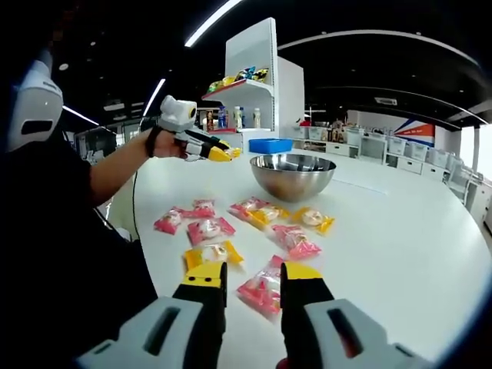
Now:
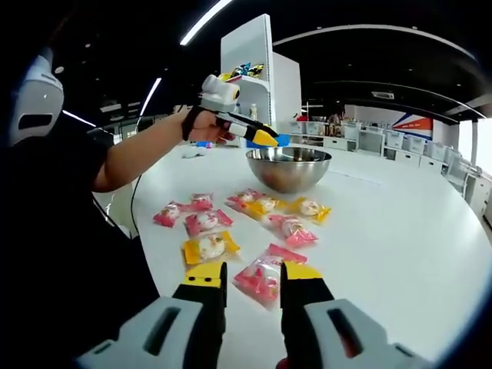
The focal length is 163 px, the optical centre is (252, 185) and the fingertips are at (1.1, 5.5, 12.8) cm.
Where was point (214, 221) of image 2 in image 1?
[216, 229]
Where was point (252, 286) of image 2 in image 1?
[255, 298]
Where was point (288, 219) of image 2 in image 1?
[292, 230]
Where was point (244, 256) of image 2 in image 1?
[247, 268]
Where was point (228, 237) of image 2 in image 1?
[231, 247]
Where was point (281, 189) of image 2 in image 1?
[284, 198]
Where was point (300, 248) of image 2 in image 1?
[303, 260]
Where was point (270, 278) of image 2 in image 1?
[273, 291]
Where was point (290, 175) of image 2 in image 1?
[294, 184]
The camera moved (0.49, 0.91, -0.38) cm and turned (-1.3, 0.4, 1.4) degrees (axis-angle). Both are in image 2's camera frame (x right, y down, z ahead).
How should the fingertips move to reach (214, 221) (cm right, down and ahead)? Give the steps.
Same point in image 1: (216, 229)
Lens distortion: small
With the camera's turn undone = (216, 229) rotated by (1.3, -0.4, -1.4) degrees = (216, 226)
Parallax in y = 226 - 221 = 5 px, too small to triangulate
Depth ≈ 25.2 cm
Right of the camera ≈ -6.3 cm
Down from the camera ≈ 5.8 cm
From the fingertips = (right, down, depth) - fingertips = (-6.3, 5.8, 25.2) - (1.1, 5.5, 12.8) = (-7.4, 0.3, 12.4) cm
If I closed now, would that point be between the fingertips? no
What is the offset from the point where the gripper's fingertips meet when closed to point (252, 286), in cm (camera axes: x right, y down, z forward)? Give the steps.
Same point in image 1: (255, 298)
Lens distortion: too large to triangulate
Depth ≈ 14.1 cm
Right of the camera ≈ 0.0 cm
Down from the camera ≈ 10.2 cm
From the fingertips = (right, down, depth) - fingertips = (0.0, 10.2, 14.1) - (1.1, 5.5, 12.8) = (-1.1, 4.7, 1.3) cm
If I closed now, would that point be between the fingertips? no
